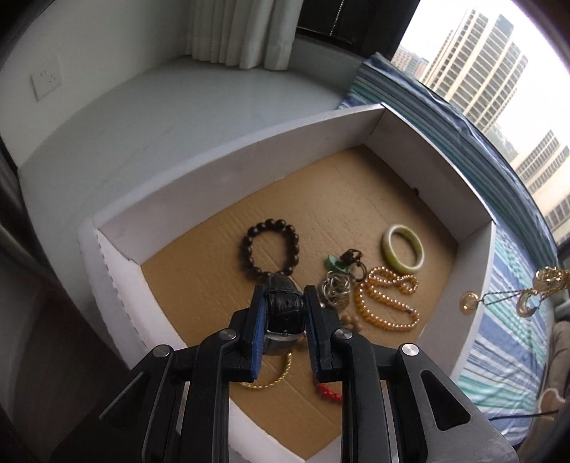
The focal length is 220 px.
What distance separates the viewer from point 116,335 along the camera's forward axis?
0.10 m

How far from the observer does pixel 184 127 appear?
341 millimetres

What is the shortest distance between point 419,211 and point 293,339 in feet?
1.19

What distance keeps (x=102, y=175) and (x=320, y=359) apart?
1.282ft

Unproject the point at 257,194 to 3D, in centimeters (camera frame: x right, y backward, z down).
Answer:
(-3.4, -28.8, -5.5)

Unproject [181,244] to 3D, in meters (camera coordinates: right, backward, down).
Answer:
(-0.117, -0.235, 0.010)

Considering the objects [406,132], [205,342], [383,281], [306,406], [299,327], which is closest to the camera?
[205,342]

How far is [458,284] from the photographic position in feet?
0.81

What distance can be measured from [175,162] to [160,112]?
180mm

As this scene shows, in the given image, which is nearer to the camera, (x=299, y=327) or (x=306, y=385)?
(x=299, y=327)

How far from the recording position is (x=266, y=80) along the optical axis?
1.612ft

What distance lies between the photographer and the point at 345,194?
1.061 ft

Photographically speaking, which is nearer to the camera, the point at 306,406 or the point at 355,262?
the point at 306,406

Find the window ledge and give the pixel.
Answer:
(160,118)

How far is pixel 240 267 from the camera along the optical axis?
0.782 ft

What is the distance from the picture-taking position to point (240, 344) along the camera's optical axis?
0.251 feet

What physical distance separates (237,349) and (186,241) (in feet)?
0.63

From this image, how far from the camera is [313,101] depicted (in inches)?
18.37

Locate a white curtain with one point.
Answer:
[246, 32]
